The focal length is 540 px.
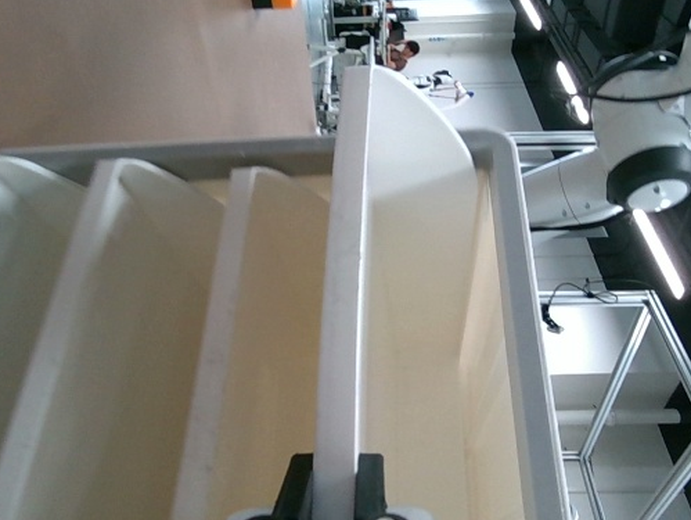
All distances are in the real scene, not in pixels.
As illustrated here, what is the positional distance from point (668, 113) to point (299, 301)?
0.532m

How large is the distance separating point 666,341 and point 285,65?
144.4 centimetres

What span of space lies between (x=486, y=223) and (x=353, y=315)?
0.431 feet

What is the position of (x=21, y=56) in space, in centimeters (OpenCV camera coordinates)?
(-19.9, -12.5, 34.3)

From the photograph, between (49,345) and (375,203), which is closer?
(49,345)

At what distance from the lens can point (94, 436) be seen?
249 millimetres

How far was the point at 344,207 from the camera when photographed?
190 millimetres

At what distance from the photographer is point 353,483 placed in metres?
0.142

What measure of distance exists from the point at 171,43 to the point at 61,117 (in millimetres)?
222

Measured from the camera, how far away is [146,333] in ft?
0.959

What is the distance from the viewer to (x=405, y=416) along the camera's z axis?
0.403 metres

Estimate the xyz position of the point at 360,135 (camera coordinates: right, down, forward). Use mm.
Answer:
(6, -47, 207)

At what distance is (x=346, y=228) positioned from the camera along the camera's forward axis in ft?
0.607

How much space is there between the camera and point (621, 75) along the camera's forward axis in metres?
0.640

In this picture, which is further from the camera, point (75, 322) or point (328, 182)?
point (328, 182)

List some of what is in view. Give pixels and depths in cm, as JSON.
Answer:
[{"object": "tray", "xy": [428, 345], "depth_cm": 39.5}]

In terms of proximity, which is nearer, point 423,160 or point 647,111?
point 423,160

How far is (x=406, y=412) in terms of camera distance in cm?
40.5
